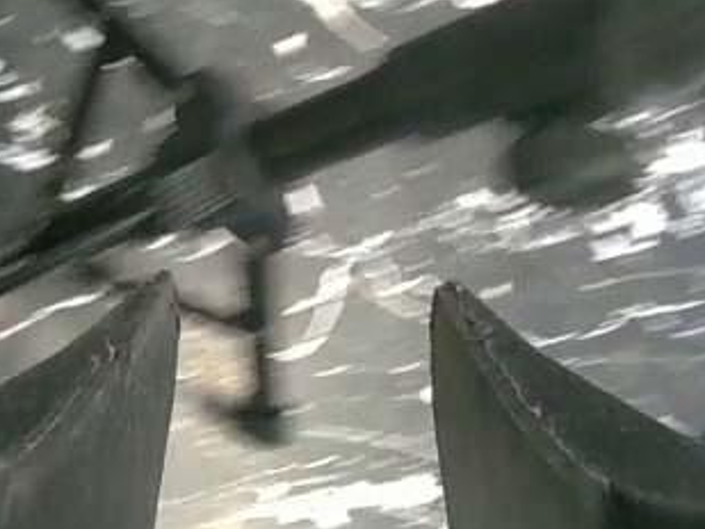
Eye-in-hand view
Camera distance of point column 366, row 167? 32.5 cm
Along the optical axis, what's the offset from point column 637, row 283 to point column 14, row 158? -15.8 cm
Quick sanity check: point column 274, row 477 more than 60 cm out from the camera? no
